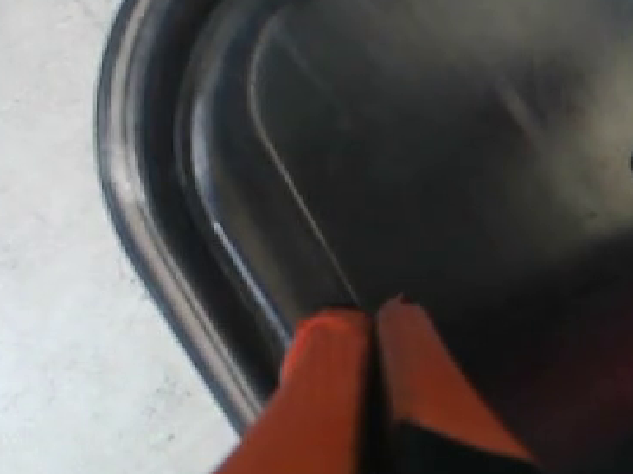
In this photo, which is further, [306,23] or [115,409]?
[115,409]

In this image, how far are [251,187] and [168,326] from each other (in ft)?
0.11

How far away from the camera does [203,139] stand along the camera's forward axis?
18.0 centimetres

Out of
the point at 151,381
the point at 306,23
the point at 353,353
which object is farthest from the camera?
the point at 151,381

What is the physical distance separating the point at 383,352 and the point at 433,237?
0.283 feet

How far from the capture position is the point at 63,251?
0.19m

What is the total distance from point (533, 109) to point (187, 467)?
4.36 inches

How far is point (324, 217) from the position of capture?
7.24 inches

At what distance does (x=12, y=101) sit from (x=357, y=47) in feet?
0.24

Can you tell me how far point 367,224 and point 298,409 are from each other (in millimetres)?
97

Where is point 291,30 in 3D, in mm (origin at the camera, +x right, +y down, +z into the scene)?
(-5, -43, 174)

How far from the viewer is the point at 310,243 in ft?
0.61

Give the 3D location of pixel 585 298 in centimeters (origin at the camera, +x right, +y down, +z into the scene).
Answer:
(5.9, 1.3, 18.6)

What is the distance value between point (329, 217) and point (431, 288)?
2.7cm

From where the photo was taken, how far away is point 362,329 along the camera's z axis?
0.352 ft

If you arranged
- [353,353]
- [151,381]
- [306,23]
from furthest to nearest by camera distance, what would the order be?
[151,381]
[306,23]
[353,353]

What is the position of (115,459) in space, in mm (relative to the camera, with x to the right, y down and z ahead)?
(-44, 49, 199)

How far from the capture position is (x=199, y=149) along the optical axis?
18.1 cm

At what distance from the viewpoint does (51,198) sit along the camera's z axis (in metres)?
0.18

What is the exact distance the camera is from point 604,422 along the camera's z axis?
0.19m

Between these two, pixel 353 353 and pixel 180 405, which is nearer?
pixel 353 353

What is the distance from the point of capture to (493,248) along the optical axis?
18.5 centimetres

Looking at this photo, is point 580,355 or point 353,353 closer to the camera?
point 353,353
